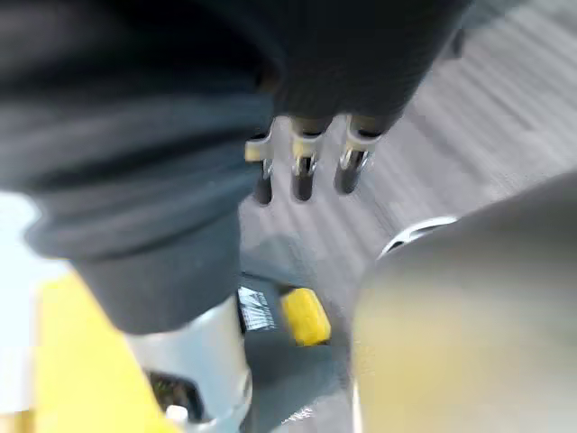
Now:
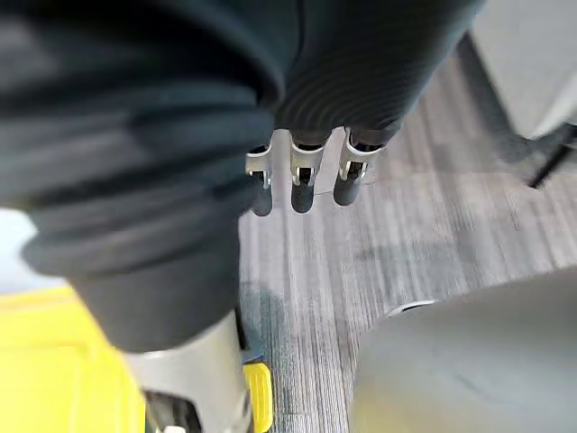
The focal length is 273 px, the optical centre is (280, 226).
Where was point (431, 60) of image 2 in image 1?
on the gripper
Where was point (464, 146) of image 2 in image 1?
hidden
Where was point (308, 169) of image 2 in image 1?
on the gripper
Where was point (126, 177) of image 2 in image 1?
on the gripper
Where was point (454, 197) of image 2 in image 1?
hidden
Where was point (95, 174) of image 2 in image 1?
on the gripper
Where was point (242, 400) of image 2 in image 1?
on the gripper
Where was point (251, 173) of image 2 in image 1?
on the gripper
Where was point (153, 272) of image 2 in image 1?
on the gripper
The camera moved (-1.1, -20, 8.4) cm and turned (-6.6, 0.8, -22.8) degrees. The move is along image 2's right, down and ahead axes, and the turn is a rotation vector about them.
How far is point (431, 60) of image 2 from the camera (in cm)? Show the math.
Same point in image 1: it moves with the camera, so can't triangulate
Depth: about 6.2 cm
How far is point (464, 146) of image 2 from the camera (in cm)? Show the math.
Same point in image 1: hidden, so can't triangulate
Depth: about 58.5 cm
